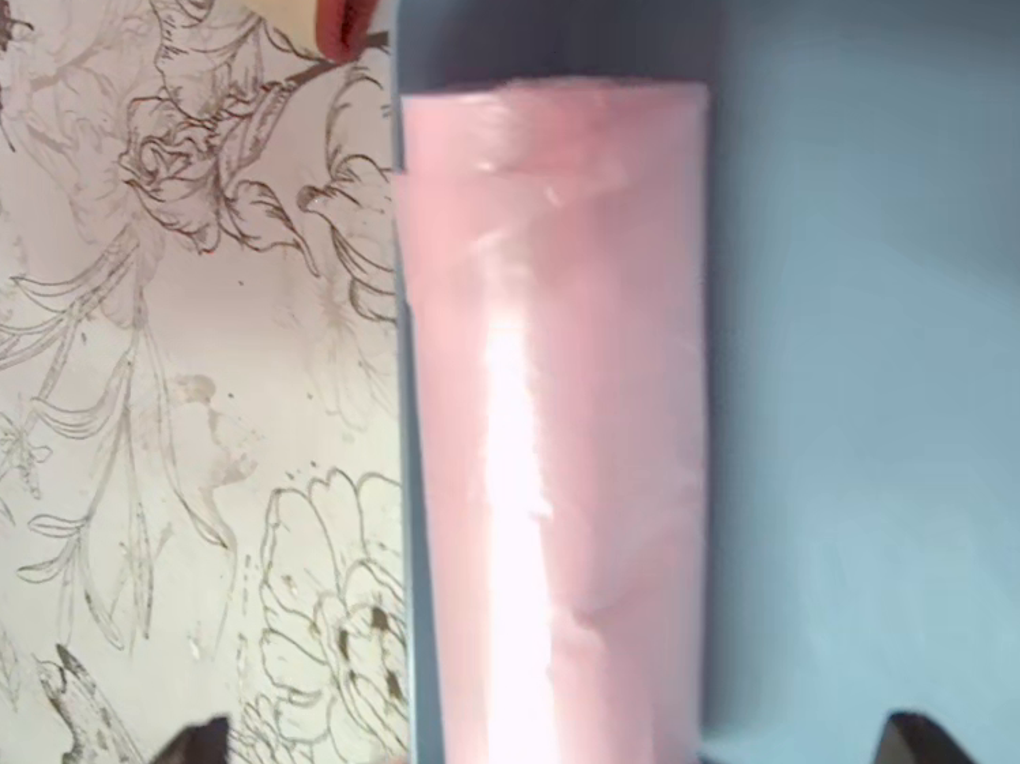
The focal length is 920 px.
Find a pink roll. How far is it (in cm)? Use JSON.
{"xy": [553, 174], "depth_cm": 13.3}
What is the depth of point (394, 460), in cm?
23.1
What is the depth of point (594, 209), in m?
0.134
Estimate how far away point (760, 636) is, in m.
0.173
